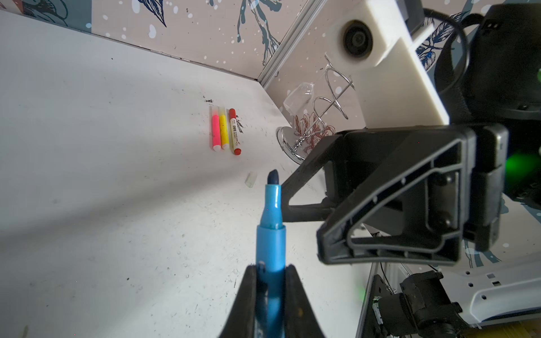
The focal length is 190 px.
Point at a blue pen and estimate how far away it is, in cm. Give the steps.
Position in the image: (271, 229)
Endpoints: (256, 253), (285, 254)
Span in the image = sqrt((285 - 256)^2 + (254 - 253)^2) = 29 px
True span ≈ 1.3 cm
Depth = focal length * true span / span in the image = 190 * 1.3 / 29 = 8.5 cm
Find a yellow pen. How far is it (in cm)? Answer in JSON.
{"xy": [224, 135], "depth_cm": 42.2}
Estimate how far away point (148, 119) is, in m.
0.33
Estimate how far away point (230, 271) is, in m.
0.27
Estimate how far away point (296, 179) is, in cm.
12.9
